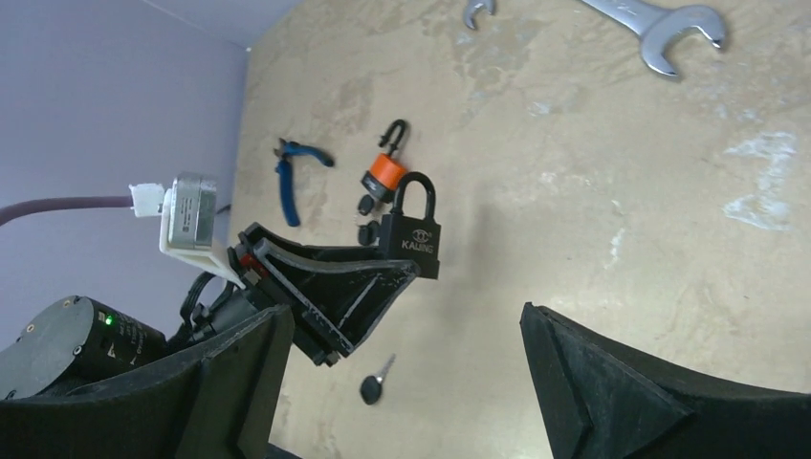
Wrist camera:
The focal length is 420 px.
The key at (373, 382) sideways from the fingers: how far?
A) left by 4.0 centimetres
B) right by 4.0 centimetres
A) left by 4.0 centimetres
please estimate depth for the key at (373, 382)
A) 66.9 centimetres
B) 102.6 centimetres
C) 43.7 centimetres
D) 157.2 centimetres
C) 43.7 centimetres
What's the left-right separation from the fingertips to the black shackle at (401, 188)? In cm, please.
left by 0.8 centimetres
How far is the black padlock at (409, 234) from where the fingertips are?
A) 9.2 centimetres
B) 18.9 centimetres
B) 18.9 centimetres
